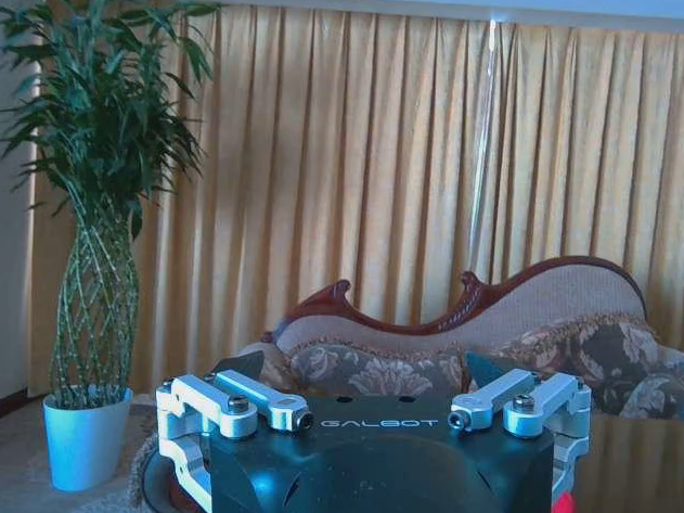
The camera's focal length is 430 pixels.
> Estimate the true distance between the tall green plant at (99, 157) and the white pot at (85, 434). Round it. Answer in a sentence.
The distance is about 110 centimeters.
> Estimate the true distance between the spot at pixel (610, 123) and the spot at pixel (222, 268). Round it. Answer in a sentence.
The distance is about 238 centimeters.
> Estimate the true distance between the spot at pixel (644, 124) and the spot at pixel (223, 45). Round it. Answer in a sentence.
The distance is about 243 centimeters.
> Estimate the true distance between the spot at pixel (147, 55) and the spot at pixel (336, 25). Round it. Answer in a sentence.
The distance is about 108 centimeters.
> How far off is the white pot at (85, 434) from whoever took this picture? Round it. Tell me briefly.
About 169 centimeters from the camera.
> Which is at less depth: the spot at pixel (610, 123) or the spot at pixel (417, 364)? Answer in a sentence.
The spot at pixel (417, 364) is nearer.
